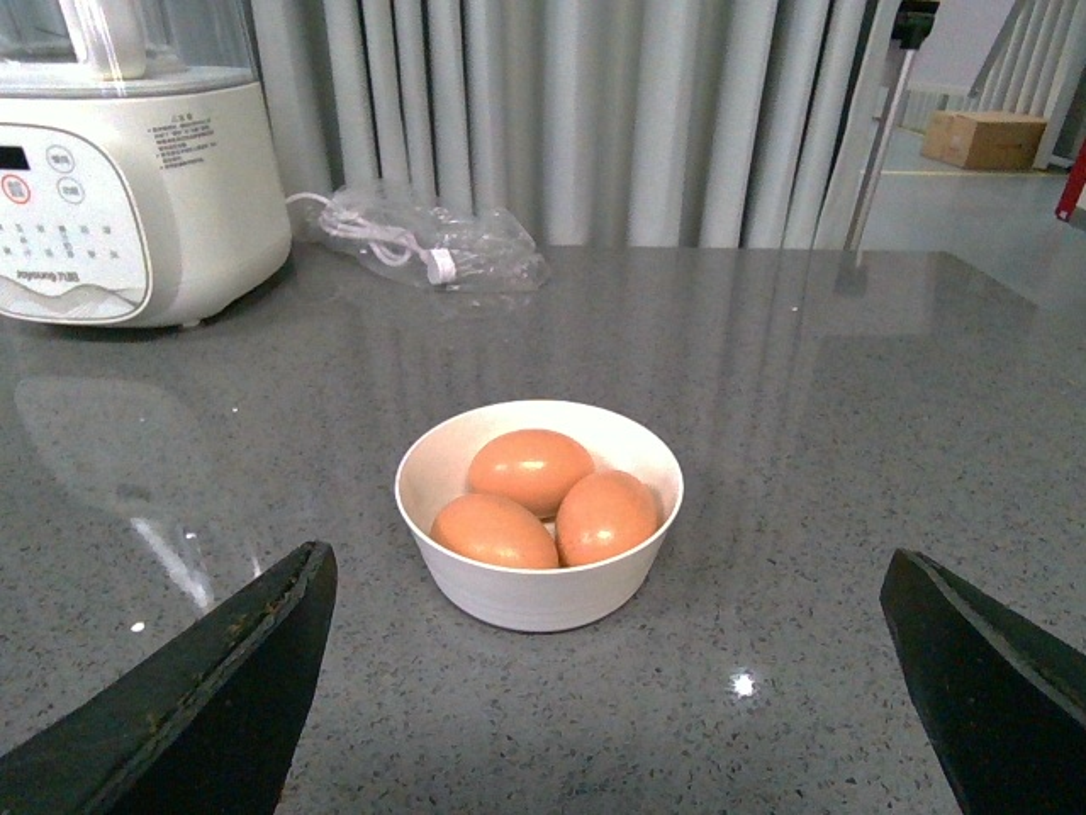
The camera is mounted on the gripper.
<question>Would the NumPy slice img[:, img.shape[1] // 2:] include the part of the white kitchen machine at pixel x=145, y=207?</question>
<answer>No.</answer>
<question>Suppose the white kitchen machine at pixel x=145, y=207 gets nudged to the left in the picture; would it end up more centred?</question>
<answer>No.</answer>
